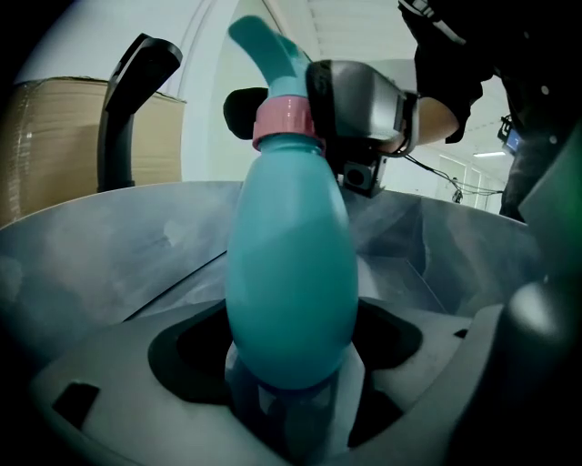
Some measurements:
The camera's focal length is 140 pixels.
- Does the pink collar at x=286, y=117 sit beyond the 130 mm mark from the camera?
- no
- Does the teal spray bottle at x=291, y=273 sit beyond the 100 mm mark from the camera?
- no
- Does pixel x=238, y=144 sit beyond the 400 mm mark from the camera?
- yes
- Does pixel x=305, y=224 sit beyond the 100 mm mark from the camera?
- no
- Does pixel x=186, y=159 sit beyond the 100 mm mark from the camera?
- yes
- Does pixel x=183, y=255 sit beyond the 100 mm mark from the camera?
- yes
